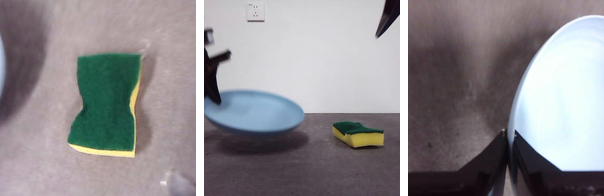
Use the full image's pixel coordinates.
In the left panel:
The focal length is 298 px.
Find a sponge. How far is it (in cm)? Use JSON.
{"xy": [106, 104], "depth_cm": 29.8}
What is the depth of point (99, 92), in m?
0.304
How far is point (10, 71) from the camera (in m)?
0.384
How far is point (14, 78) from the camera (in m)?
0.380
